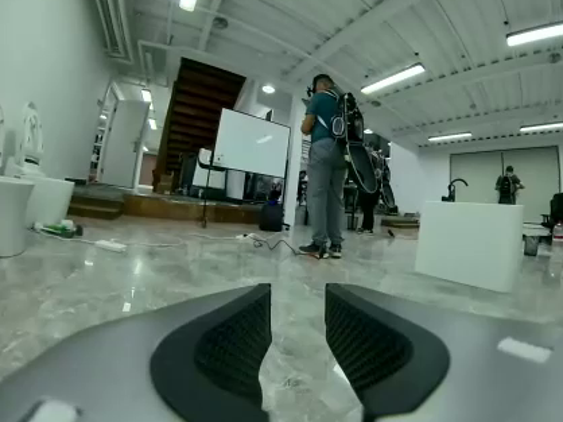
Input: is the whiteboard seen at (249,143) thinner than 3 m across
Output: Yes.
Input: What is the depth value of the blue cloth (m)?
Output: Approx. 1.66 m.
